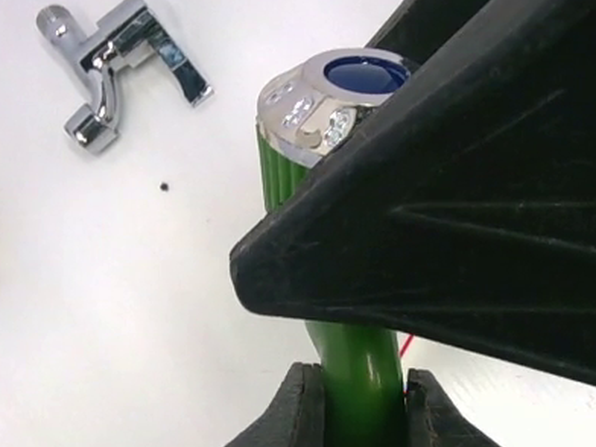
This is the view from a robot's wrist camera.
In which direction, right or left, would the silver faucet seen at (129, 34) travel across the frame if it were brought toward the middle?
Right.
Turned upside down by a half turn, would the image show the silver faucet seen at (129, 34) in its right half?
Yes.
